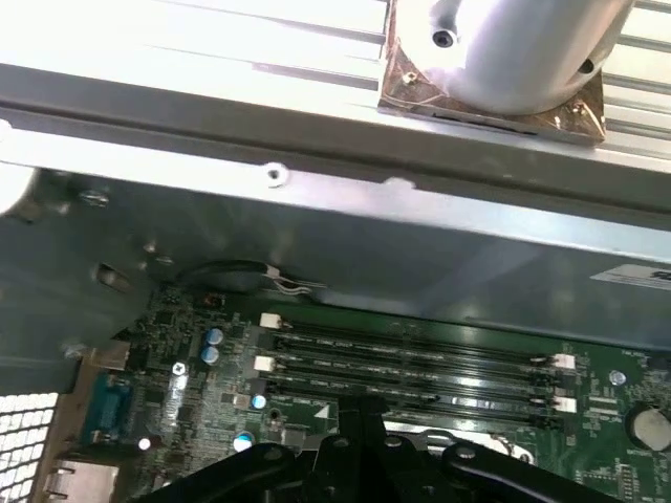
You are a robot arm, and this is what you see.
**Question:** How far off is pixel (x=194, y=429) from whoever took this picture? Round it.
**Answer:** ~20 cm

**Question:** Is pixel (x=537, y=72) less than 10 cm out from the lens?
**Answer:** no

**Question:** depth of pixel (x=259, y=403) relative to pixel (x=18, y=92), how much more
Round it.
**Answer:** ~12 cm

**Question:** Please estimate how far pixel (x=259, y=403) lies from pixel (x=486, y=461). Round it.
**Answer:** ~12 cm

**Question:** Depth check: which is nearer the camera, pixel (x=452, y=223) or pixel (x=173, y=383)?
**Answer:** pixel (x=452, y=223)

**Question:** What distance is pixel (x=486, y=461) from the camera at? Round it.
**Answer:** ~11 cm

